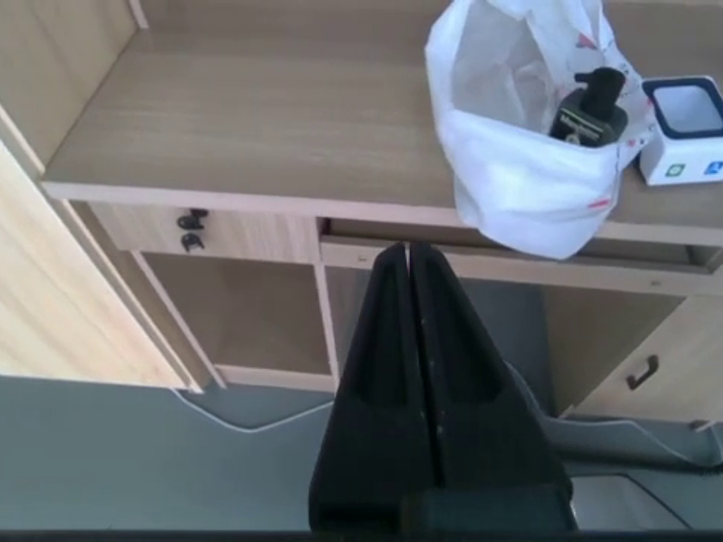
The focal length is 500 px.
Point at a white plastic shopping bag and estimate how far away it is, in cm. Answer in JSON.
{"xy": [511, 47], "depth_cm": 66.2}
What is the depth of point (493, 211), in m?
0.49
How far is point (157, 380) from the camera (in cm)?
105.9
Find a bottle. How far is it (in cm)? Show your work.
Position in the image: (591, 121)
Opposite edges: (567, 97), (626, 119)
Span in pixels = √((626 − 567)² + (119 − 97)²) = 63 px
True span ≈ 6.1 cm
Depth = focal length × true span / span in pixels = 500 × 6.1 / 63 = 48.4 cm
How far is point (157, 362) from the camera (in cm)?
98.1
